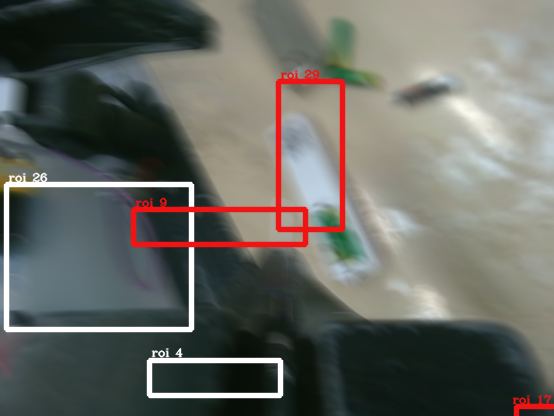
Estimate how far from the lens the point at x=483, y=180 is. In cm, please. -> about 22.5 cm
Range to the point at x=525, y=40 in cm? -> about 21.9 cm
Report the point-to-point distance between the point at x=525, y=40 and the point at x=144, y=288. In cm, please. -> about 44.1 cm
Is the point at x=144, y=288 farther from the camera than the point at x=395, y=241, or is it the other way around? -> the point at x=144, y=288
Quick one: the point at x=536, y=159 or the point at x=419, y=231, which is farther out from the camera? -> the point at x=419, y=231
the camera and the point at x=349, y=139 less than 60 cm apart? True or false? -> true
